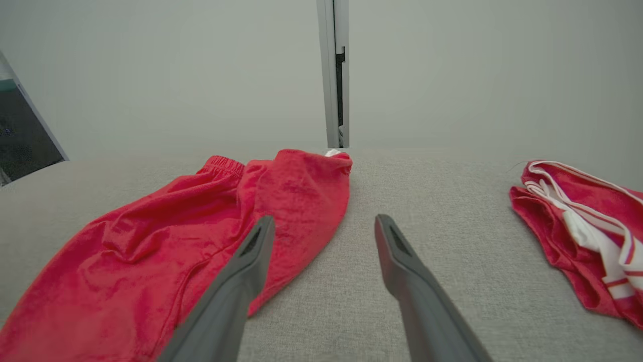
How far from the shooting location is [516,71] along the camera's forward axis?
557 mm

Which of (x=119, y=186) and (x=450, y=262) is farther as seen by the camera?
(x=119, y=186)

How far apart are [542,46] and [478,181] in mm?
479

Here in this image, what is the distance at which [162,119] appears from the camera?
750 millimetres

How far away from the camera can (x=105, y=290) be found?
19.5cm

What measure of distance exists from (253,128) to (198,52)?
23.1 cm

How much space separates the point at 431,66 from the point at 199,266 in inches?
25.35

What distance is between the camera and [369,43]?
0.58m

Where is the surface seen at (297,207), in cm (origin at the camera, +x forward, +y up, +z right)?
(20.7, -0.6, -2.1)

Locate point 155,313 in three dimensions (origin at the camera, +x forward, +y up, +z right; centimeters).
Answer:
(17.4, -8.1, -11.8)

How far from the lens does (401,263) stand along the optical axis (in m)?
0.08

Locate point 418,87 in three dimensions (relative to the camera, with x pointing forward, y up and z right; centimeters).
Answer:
(61.4, 28.1, 23.9)

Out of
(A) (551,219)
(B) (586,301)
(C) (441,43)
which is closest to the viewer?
(B) (586,301)

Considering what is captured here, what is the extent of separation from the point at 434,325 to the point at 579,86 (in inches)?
31.76

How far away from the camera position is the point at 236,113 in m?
0.71

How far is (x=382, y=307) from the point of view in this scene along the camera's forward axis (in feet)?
0.58

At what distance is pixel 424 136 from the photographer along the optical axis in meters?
0.68

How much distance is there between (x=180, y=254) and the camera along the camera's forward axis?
213 millimetres

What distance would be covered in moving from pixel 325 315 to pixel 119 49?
2.880 feet

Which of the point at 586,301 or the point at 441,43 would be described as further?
the point at 441,43

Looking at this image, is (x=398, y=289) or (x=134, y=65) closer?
(x=398, y=289)

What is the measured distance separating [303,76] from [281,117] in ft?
0.41

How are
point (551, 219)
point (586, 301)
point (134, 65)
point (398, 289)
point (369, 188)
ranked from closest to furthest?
point (398, 289), point (586, 301), point (551, 219), point (369, 188), point (134, 65)
